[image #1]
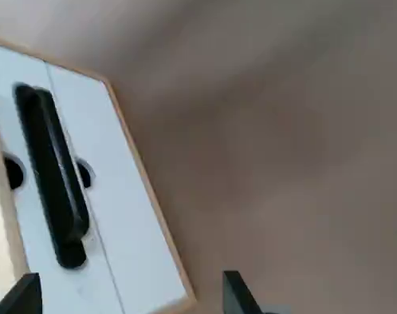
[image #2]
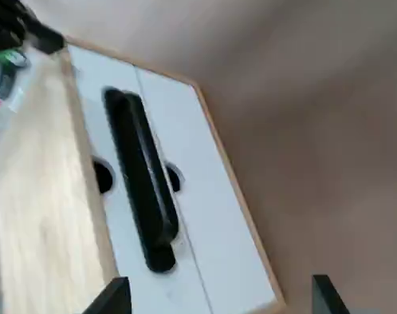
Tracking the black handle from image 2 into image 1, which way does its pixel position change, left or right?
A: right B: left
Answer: B
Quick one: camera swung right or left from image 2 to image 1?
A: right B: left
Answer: A
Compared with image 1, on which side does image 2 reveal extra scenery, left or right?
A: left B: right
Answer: A
